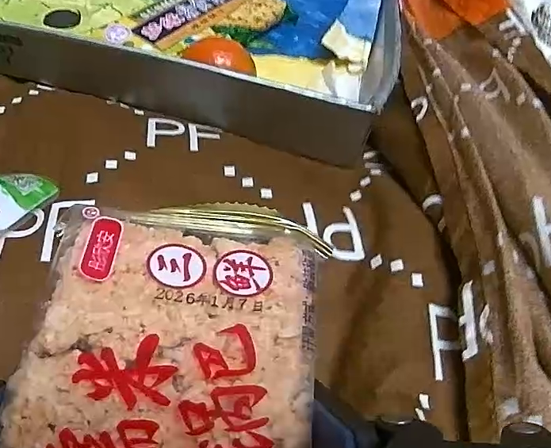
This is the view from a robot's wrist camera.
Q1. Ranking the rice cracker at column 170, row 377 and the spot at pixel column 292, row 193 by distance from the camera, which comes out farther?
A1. spot at pixel column 292, row 193

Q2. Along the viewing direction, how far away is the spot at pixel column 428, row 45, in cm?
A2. 28.8

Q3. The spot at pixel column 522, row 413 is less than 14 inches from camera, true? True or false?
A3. True

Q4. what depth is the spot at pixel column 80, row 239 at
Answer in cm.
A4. 14.1

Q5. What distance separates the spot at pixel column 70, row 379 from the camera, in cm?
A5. 11.5

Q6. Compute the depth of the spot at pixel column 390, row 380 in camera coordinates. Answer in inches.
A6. 6.3

